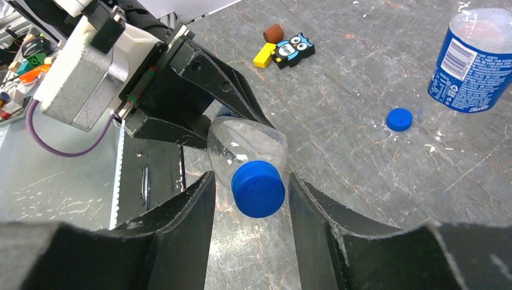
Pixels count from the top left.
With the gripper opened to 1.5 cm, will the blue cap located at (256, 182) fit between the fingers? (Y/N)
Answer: N.
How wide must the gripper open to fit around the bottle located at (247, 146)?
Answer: Around 5.6 cm.
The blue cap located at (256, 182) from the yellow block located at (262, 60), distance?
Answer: Around 37.5 cm.
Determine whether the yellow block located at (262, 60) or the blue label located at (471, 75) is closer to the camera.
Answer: The blue label.
